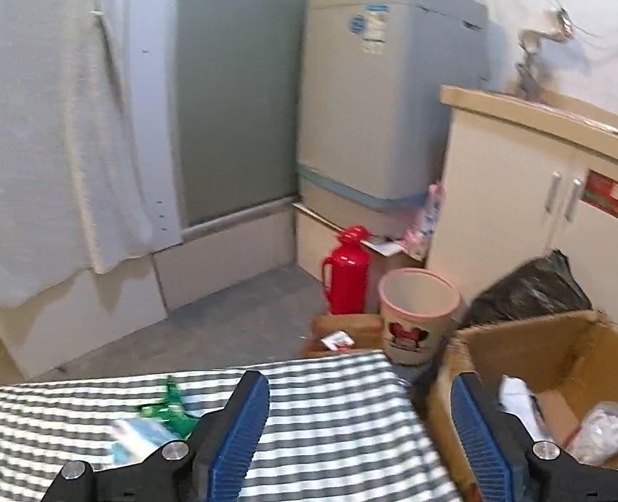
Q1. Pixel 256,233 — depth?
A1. Approximately 141.6 cm.

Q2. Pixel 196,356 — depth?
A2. Approximately 112.7 cm.

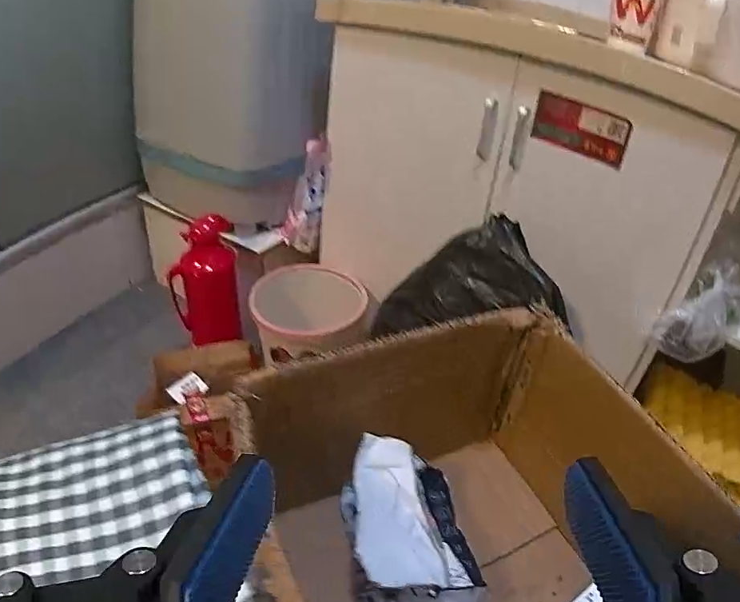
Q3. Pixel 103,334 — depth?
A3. Approximately 118.0 cm.

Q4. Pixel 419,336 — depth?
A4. Approximately 30.5 cm.

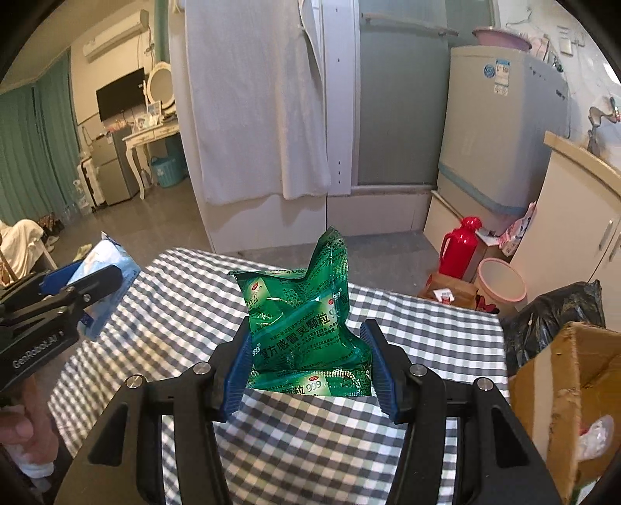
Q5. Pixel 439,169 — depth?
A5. Approximately 101.3 cm.

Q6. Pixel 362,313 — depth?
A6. Approximately 28.3 cm.

